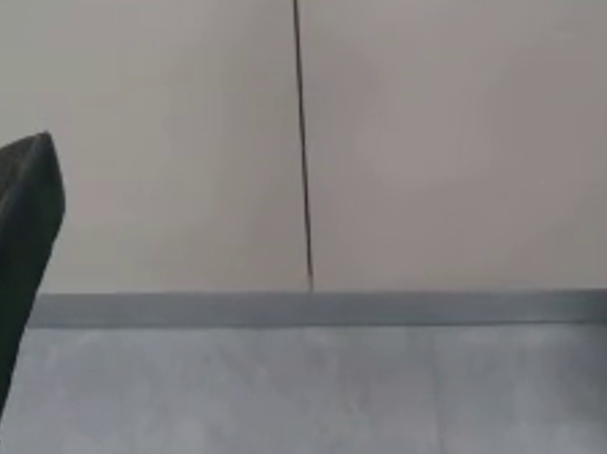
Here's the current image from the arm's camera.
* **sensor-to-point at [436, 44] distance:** 68 centimeters
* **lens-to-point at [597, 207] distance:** 80 centimeters
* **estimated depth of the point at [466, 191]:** 79 centimeters
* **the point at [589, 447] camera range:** 88 centimeters
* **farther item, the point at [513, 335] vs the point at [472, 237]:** the point at [513, 335]
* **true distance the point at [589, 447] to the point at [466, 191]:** 30 centimeters
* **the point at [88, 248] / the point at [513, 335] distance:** 46 centimeters
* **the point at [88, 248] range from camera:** 84 centimeters
